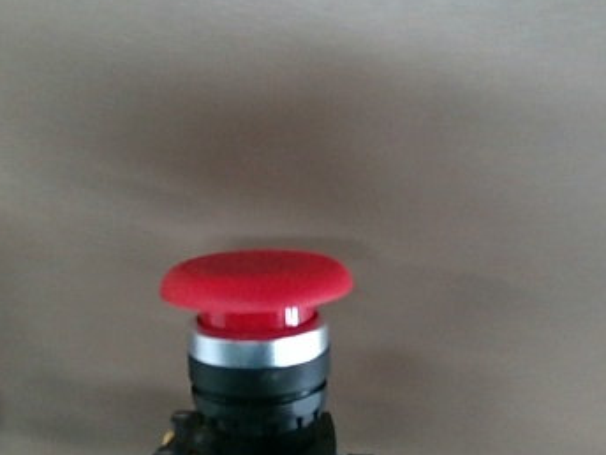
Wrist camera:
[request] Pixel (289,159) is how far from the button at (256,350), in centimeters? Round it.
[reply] 6 cm
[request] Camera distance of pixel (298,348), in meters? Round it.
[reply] 0.13 m
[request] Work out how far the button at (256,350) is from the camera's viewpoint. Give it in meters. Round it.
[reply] 0.13 m
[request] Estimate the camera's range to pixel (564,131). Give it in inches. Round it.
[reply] 7 in
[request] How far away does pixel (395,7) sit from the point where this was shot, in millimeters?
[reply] 163 mm
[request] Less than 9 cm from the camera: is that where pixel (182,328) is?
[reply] no
